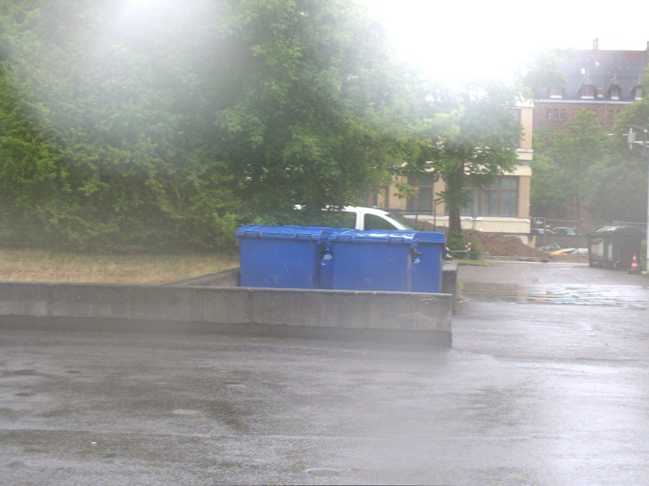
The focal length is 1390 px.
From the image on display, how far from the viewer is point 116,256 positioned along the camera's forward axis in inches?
919

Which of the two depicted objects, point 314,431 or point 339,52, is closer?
point 314,431

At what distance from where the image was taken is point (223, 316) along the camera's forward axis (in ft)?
49.8

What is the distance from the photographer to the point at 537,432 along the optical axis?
10.1 meters

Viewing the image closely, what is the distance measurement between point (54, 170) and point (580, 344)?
32.7 feet

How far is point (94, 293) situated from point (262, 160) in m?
10.2

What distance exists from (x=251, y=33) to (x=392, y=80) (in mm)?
4020

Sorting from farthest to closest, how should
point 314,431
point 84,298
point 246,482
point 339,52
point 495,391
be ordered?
point 339,52
point 84,298
point 495,391
point 314,431
point 246,482

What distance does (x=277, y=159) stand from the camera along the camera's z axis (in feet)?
83.1

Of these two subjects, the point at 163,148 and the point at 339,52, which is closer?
the point at 163,148

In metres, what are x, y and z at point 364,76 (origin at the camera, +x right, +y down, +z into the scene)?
(0.81, -3.34, 28.08)

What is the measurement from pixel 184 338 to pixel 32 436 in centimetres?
567

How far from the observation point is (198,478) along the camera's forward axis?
8230 mm

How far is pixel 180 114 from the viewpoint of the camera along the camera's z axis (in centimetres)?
2355

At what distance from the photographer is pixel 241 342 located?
14.8 m

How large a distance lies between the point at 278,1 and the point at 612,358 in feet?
31.9

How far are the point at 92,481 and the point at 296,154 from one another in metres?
16.3

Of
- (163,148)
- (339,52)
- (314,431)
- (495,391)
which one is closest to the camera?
(314,431)

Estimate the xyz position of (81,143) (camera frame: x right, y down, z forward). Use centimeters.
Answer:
(-411, -166, 2348)

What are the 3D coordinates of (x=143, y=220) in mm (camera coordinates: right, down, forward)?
(-3066, -371, 23604)

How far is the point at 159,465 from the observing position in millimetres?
8569

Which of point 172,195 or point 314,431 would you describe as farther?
point 172,195

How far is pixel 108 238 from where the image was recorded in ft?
77.6
